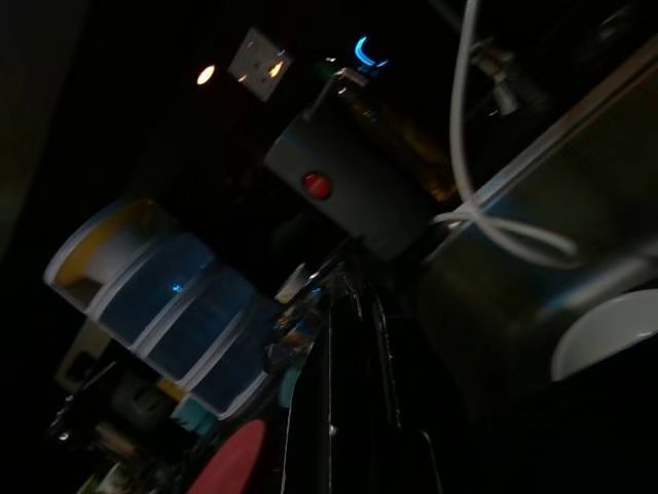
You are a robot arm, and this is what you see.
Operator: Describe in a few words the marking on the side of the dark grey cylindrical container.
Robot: A small red oval badge
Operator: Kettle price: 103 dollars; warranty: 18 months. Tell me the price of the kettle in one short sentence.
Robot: The kettle costs 103 dollars.
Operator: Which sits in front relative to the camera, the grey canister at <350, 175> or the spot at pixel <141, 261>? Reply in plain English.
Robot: Pretty sure it's the grey canister at <350, 175>.
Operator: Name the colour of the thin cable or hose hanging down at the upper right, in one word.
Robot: White
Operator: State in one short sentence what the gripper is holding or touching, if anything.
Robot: The gripper doesn't appear to be holding anything that can be made out in the dark.
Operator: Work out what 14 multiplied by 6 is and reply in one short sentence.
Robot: 14 multiplied by 6 is 84.
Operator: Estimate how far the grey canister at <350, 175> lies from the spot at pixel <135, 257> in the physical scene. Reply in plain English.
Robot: approx 39.0 cm
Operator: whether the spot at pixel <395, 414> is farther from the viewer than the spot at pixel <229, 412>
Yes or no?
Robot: no
